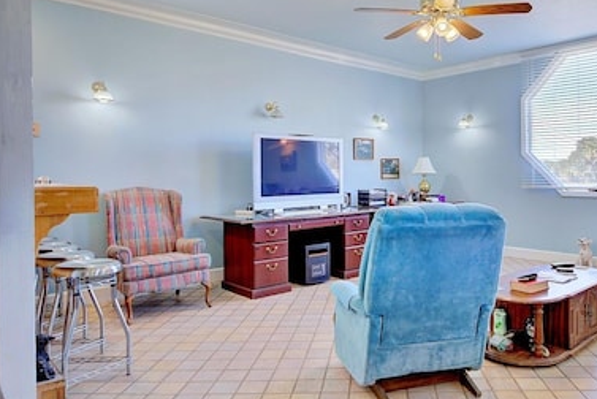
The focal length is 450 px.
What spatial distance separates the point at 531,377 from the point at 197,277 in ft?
9.42

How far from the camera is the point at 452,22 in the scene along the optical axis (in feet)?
10.7

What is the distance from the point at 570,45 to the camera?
16.7 ft

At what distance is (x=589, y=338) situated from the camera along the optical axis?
9.81 feet

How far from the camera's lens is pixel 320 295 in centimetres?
464

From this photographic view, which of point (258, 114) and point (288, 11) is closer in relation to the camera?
point (288, 11)

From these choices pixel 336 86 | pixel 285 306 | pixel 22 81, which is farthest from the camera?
pixel 336 86

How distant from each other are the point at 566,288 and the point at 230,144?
3764mm

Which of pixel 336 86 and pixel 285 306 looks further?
pixel 336 86

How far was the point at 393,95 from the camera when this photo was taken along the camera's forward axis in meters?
6.72

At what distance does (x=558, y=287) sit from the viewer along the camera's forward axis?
288 centimetres

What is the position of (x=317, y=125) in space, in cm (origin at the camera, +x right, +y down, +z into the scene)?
(28, -97, 593)

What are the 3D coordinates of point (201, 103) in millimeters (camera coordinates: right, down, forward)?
(-1003, -1048, 5115)

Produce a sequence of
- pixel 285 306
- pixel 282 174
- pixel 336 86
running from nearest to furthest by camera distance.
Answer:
pixel 285 306, pixel 282 174, pixel 336 86

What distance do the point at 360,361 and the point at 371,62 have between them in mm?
4908

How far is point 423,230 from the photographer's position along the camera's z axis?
2095 millimetres

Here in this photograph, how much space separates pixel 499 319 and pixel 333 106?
12.7 ft

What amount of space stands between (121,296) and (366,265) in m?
2.77

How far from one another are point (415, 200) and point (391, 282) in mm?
4470

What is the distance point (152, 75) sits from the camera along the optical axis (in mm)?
4822

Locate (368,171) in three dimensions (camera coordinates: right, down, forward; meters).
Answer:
(1.04, -0.41, 6.52)

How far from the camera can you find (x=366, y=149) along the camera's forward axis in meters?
6.44

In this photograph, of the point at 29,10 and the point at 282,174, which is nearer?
the point at 29,10
